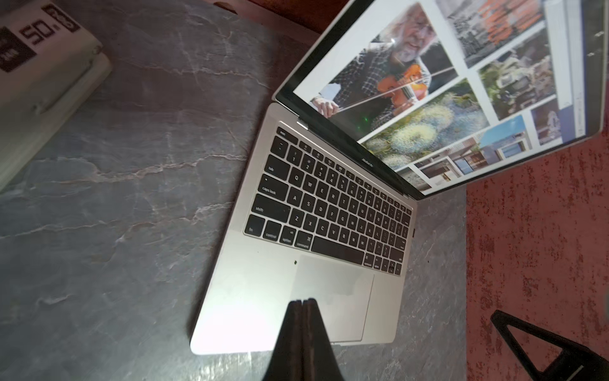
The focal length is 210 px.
(1) What's the depth of the spot at pixel column 495, row 305 in this frame?
Solution: 53.7 cm.
(2) Need the farther of the spot at pixel column 304, row 233 and the slim silver-grey laptop at column 251, row 297 from the camera.
Solution: The spot at pixel column 304, row 233.
(3) What's the camera's distance to the spot at pixel column 397, row 135?
Solution: 24.5 cm.
